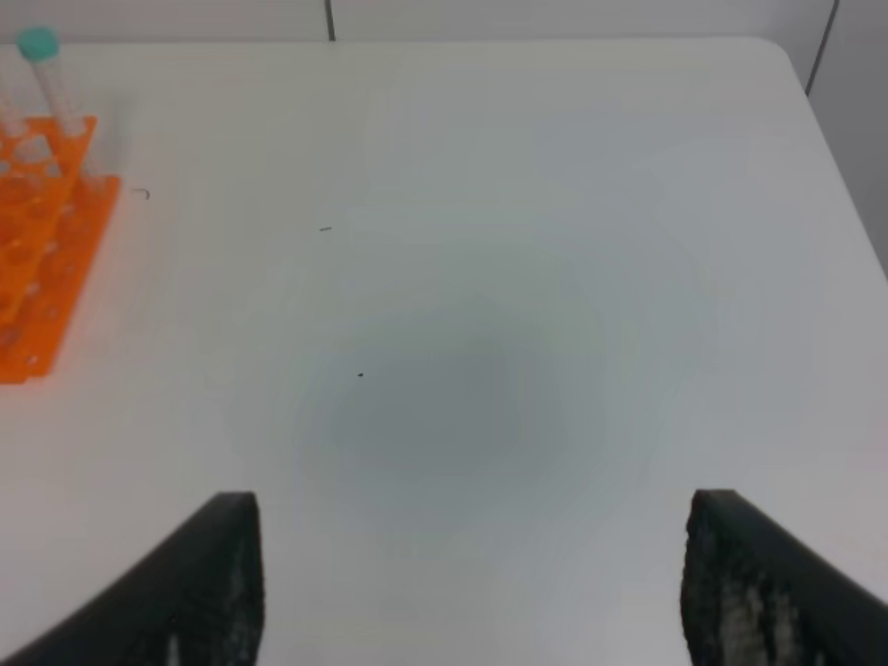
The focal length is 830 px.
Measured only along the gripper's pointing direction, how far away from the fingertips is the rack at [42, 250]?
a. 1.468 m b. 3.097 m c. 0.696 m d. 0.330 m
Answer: d.
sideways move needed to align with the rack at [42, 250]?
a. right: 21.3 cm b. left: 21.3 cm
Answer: b.
